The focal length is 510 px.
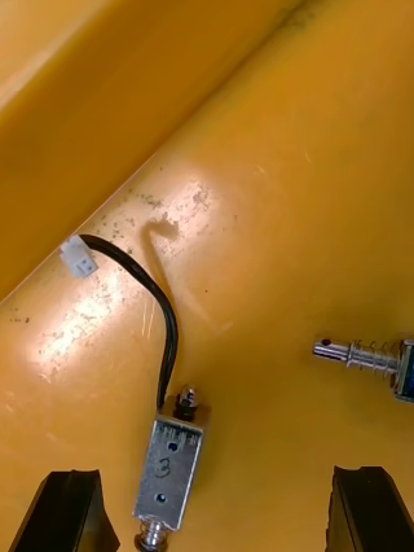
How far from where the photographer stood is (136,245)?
0.146m

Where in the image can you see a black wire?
[170,323]

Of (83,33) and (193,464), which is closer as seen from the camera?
(83,33)

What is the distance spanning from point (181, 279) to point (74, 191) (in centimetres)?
3.9

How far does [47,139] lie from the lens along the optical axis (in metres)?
0.093

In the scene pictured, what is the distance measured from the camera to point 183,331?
147mm

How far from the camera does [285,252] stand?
13.9 centimetres

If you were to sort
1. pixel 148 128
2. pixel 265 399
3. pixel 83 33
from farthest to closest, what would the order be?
pixel 265 399, pixel 148 128, pixel 83 33

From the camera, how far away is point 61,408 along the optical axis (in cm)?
15.7

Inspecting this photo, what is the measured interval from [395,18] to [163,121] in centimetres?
6.6

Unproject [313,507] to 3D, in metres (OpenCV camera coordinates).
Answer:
(0.031, 0.066, 0.149)

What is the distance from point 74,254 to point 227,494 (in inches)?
3.53

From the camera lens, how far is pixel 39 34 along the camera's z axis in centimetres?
7.4

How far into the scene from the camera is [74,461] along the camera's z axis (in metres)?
0.159

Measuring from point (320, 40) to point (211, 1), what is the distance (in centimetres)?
4.7

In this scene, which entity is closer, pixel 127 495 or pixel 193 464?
pixel 193 464

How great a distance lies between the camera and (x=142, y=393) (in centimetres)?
15.2

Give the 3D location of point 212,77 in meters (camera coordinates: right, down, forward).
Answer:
(0.001, -0.050, 0.126)
